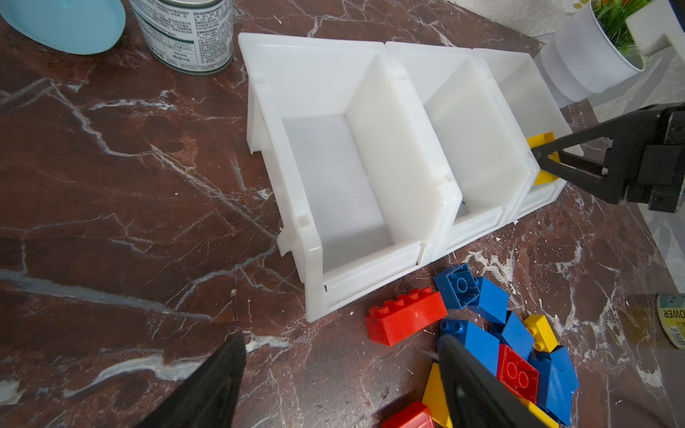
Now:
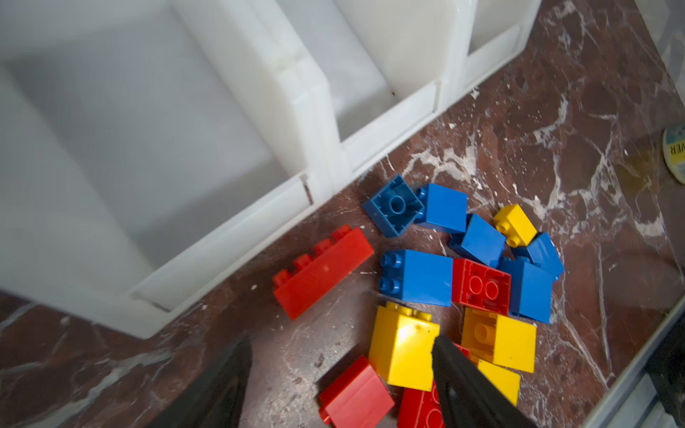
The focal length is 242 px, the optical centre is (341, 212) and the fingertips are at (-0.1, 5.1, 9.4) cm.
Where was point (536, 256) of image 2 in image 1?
[557, 365]
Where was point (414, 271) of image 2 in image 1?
[472, 340]
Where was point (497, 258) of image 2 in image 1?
[527, 355]
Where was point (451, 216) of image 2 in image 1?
[496, 307]
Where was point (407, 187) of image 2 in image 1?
[470, 275]
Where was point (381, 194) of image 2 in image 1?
[452, 273]
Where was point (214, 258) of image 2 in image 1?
[360, 281]
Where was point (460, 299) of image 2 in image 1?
[501, 377]
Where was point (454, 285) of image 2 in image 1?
[498, 363]
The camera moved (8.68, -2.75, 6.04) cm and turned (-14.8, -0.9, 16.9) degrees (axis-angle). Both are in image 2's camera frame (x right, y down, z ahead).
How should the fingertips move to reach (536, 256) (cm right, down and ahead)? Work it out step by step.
In image 1: (557, 365)
Lens distortion: small
Corrected for the turn = (557, 365) rotated by (14.8, 0.9, -16.9) degrees = (569, 229)
Shift in x = 569 - 536 = 33 px
Pixels from centre = 569 - 341 = 228 px
Depth = (focal length × move right - pixels from centre × move ahead) / shift = (242 × 8.68 - 228 × 6.04) / 33 = (2100.56 - 1377.12) / 33 = 723.44 / 33 = 21.9 cm
Right of the camera ≈ 17.8 cm
Down from the camera ≈ 3.7 cm
Offset = (right, down, depth) - fingertips = (17.8, 3.7, 21.9) - (-0.1, 5.1, 9.4) = (17.9, -1.4, 12.5) cm
Between the fingers? no
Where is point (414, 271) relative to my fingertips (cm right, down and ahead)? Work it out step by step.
In image 1: (472, 340)
Lens distortion: small
Corrected for the turn = (472, 340) rotated by (14.8, 0.9, -16.9) degrees = (488, 230)
Shift in x = 488 - 414 = 74 px
Pixels from centre = 488 - 341 = 147 px
Depth = (focal length × move right - pixels from centre × move ahead) / shift = (242 × 8.68 - 147 × 6.04) / 74 = (2100.56 - 887.88) / 74 = 1212.68 / 74 = 16.4 cm
Right of the camera ≈ 5.0 cm
Down from the camera ≈ 3.7 cm
Offset = (right, down, depth) - fingertips = (5.0, 3.7, 16.4) - (-0.1, 5.1, 9.4) = (5.1, -1.4, 7.0) cm
Between the fingers? no
